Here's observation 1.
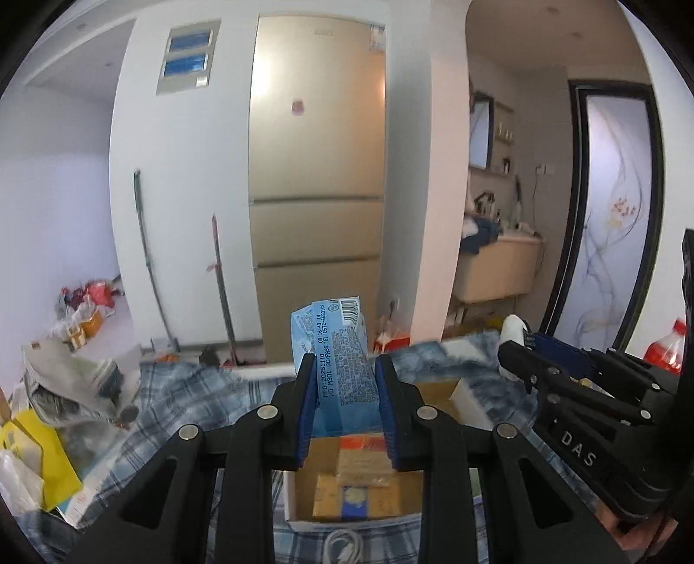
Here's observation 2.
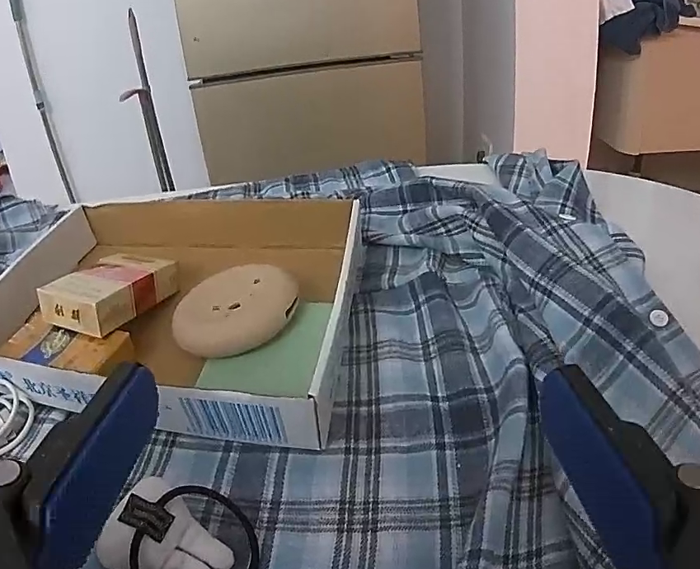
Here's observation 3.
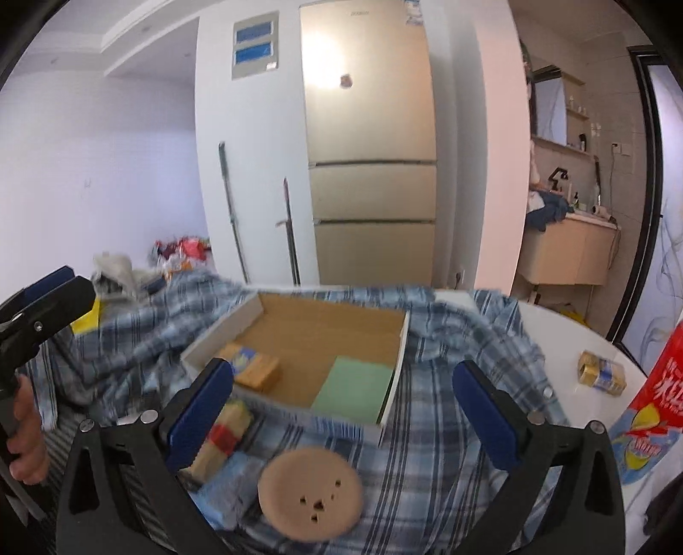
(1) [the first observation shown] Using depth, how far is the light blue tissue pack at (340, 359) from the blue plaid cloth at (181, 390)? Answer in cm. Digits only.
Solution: 32.4
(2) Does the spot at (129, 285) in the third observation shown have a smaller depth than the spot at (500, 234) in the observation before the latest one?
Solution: no
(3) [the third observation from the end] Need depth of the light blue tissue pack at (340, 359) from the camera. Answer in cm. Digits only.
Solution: 11.9
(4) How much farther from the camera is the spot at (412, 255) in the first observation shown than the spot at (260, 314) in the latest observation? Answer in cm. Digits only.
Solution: 93.6
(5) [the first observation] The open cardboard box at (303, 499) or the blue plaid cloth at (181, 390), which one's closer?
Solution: open cardboard box
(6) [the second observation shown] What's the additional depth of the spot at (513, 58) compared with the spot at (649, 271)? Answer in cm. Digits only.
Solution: 80.6
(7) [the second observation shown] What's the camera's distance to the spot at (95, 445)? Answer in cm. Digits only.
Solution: 8.2
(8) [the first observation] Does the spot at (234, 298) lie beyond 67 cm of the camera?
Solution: yes
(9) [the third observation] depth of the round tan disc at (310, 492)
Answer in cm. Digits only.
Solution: 14.3
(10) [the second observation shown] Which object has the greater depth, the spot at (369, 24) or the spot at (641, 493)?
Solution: spot at (369, 24)
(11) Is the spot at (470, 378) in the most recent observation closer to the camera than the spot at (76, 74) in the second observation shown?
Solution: yes
